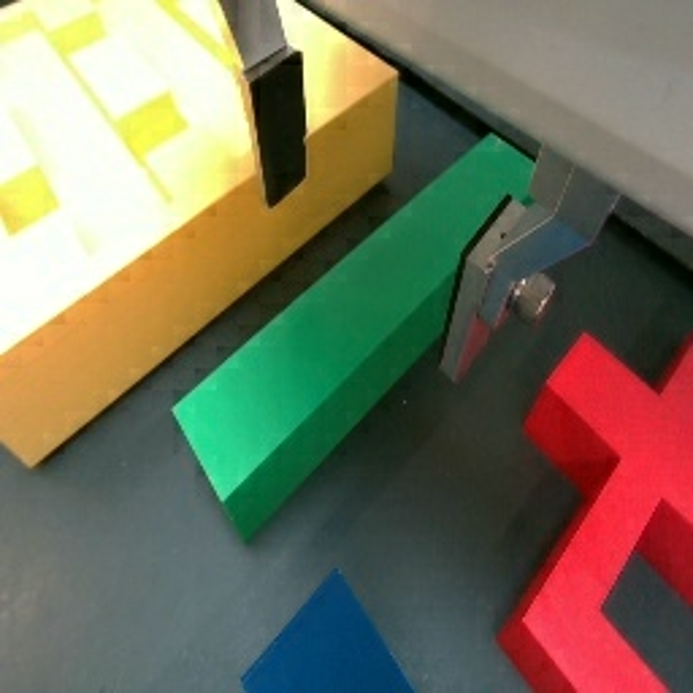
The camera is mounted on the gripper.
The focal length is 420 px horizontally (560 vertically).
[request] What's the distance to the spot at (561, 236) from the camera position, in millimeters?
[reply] About 100 millimeters from the camera.
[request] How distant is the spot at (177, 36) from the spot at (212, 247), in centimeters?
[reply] Looks like 14.4 centimeters.
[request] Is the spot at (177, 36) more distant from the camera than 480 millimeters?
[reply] no
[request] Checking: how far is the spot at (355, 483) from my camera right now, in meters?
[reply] That's 0.185 meters.
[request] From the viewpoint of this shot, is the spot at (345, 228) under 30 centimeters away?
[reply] yes
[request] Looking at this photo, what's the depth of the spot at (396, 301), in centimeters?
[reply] I'd say 18.2 centimeters.
